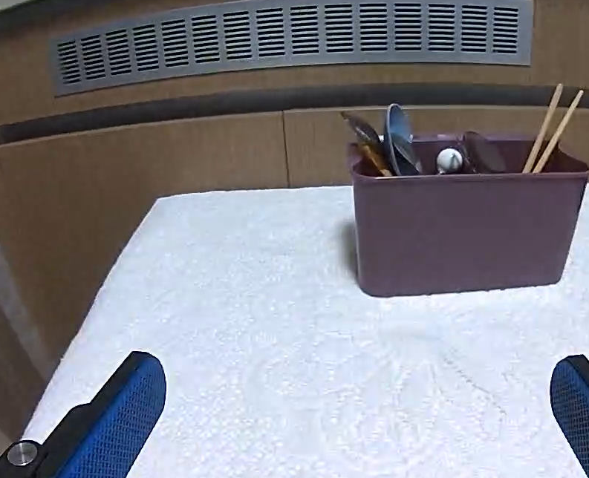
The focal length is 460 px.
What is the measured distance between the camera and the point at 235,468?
0.785ft

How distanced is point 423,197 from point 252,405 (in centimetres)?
18.3

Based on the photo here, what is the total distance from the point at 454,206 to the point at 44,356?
2.586 feet

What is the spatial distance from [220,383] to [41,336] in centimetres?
64.2

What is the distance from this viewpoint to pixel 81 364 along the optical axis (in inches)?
12.53

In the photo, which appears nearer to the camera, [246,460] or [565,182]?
[246,460]

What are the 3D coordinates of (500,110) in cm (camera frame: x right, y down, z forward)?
(24.1, -15.1, 48.4)

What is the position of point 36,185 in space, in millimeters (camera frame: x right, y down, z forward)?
(-384, -73, 594)

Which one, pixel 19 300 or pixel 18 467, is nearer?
pixel 18 467

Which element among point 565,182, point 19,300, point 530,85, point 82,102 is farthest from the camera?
point 19,300

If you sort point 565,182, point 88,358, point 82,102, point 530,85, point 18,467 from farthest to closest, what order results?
point 82,102, point 530,85, point 88,358, point 565,182, point 18,467

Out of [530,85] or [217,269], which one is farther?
[530,85]

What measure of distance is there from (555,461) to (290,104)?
0.448m

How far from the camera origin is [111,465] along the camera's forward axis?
0.279 feet

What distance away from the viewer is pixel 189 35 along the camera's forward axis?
0.474 m

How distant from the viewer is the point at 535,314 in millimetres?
317

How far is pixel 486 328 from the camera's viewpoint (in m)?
0.314

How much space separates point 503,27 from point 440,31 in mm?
75

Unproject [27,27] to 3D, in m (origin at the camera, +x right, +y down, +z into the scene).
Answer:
(-0.360, -0.265, 0.477)

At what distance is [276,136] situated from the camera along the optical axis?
1.741 feet

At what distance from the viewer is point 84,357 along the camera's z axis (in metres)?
0.325

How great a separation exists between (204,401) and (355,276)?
16.9 centimetres

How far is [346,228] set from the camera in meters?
0.458
